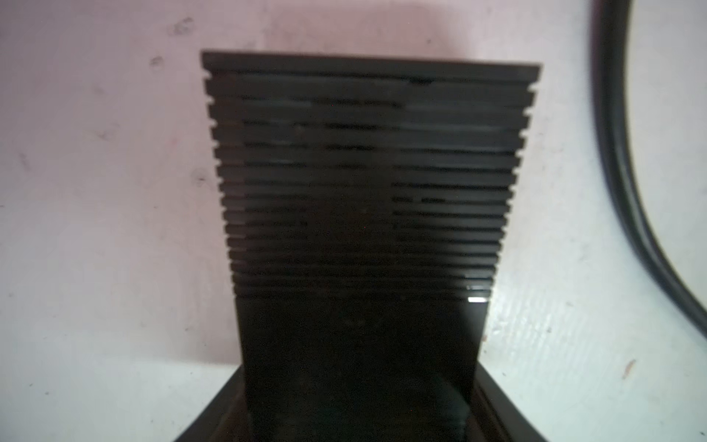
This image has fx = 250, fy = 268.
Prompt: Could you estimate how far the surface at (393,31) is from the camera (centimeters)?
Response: 6.8 centimeters

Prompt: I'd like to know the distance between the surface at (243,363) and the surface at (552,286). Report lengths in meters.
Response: 0.109 meters

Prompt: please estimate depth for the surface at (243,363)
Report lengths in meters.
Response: 0.073 meters

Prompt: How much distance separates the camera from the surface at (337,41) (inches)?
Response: 2.7 inches

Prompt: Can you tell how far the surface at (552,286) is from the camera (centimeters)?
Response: 9.1 centimeters

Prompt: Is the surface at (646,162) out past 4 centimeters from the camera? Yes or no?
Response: yes

